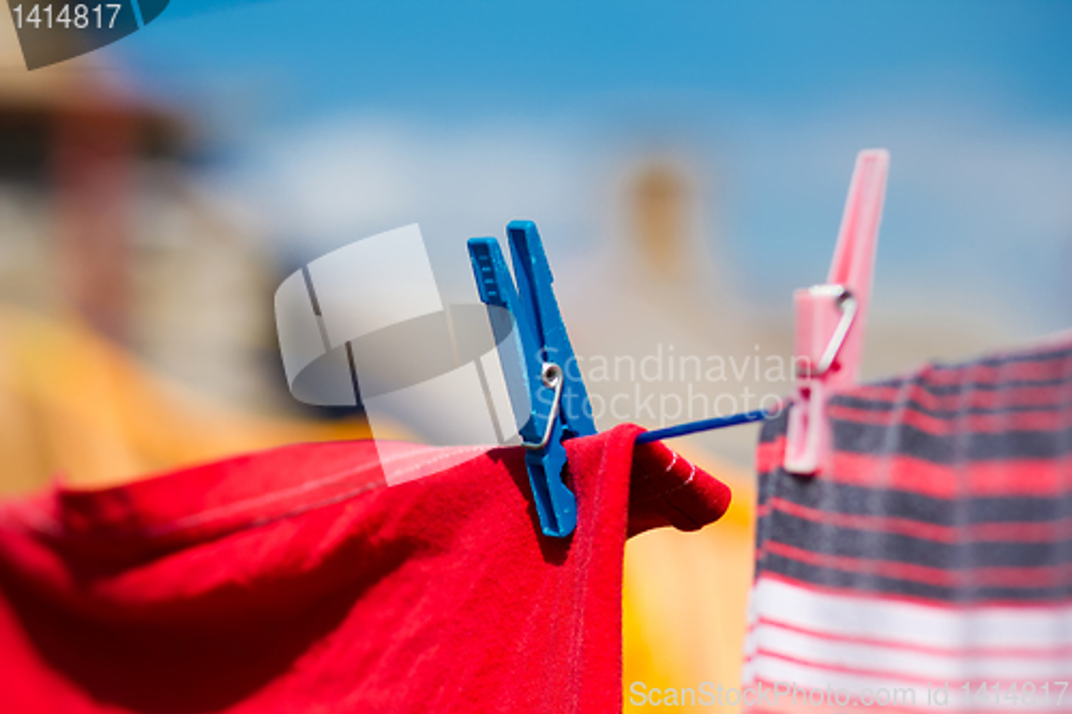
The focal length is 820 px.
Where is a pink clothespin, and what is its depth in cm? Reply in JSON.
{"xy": [835, 316], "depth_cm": 15.7}
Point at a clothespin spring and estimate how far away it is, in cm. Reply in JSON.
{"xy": [556, 404], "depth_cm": 19.7}
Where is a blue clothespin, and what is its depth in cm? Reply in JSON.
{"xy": [537, 365], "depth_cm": 20.0}
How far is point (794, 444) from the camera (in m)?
0.161
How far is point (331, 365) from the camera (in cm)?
23.5
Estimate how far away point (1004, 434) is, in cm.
14.6
